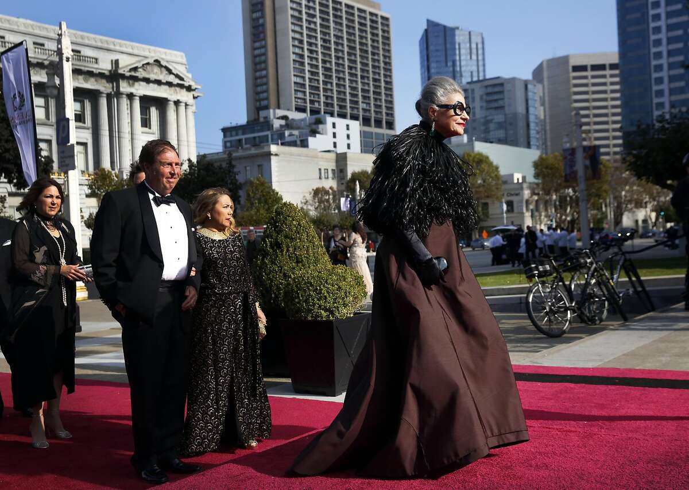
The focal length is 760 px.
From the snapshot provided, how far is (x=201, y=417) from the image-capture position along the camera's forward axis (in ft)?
15.6

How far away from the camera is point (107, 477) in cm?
441

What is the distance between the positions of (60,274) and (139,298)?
5.30 ft

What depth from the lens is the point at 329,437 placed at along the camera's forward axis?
3.70m

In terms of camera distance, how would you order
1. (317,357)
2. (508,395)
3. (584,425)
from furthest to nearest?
1. (317,357)
2. (584,425)
3. (508,395)

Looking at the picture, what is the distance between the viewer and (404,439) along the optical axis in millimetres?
3502

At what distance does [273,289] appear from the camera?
7125mm

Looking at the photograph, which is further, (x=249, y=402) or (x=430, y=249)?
(x=249, y=402)

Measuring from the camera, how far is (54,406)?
5543mm

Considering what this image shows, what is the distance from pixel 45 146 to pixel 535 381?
217 ft

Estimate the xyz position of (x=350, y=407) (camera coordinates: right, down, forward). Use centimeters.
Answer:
(3, 80, 375)

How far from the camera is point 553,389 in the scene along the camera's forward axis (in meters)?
6.19

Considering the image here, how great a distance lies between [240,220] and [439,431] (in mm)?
72430

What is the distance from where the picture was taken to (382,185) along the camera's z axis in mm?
3957

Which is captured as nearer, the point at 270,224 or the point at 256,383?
the point at 256,383

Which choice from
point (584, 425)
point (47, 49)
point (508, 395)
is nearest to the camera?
point (508, 395)

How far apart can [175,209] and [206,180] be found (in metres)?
56.0

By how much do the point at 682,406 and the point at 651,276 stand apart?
1166 centimetres

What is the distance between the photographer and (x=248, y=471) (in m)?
3.86

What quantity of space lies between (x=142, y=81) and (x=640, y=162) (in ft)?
185

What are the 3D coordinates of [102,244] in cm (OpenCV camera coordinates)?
(-134, 0, 420)

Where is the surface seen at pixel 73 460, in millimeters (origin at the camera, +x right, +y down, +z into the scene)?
(-1717, 1369, 4828)

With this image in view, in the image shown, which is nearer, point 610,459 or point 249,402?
point 610,459
